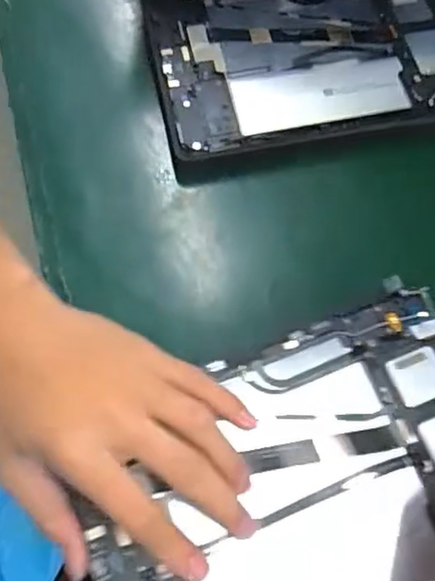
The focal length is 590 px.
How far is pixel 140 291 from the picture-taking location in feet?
1.313

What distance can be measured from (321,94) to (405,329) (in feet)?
0.599

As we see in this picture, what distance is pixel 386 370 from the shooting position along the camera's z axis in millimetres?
372

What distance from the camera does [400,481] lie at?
436mm

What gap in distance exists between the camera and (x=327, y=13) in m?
0.454

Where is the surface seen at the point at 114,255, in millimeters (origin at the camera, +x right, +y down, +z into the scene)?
(-71, -27, 403)

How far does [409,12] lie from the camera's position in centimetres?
45.9

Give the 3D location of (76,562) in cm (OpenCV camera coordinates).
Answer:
(-7.4, 13.6, 32.6)

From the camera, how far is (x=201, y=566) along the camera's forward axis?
32.7 cm

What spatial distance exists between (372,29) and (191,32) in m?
0.145

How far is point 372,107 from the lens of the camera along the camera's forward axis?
0.425 m

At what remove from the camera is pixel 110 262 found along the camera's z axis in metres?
0.401

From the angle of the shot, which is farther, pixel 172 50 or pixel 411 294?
pixel 172 50

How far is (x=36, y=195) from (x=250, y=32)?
0.207 m

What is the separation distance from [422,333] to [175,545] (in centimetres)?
18.7

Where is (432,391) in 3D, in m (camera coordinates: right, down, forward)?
(0.126, 0.055, 0.368)

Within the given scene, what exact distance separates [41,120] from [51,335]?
0.204 m

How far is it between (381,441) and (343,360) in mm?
49

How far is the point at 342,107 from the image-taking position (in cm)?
42.5
